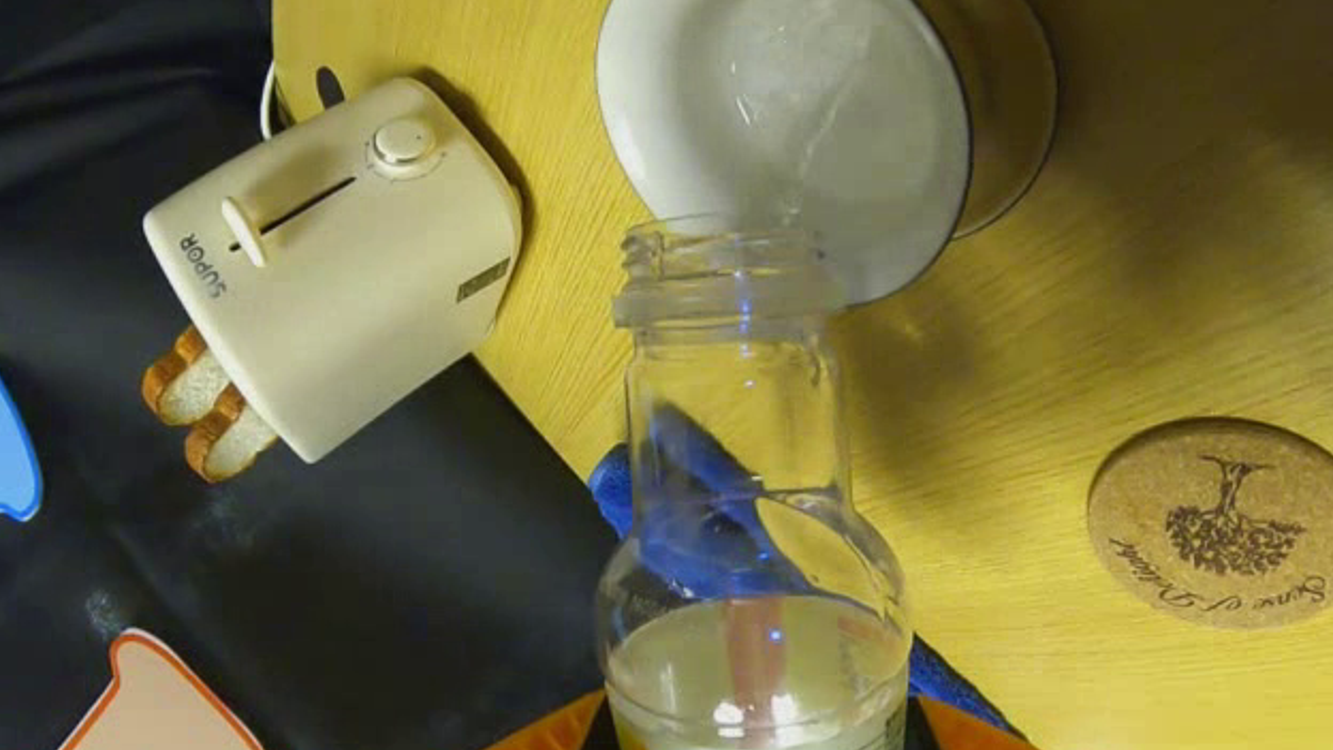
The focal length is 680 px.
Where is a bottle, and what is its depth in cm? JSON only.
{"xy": [755, 635], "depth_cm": 9.8}
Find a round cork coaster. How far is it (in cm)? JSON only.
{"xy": [1229, 507], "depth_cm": 16.2}
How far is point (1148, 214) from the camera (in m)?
0.128
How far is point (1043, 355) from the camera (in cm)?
17.5
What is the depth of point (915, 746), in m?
0.115
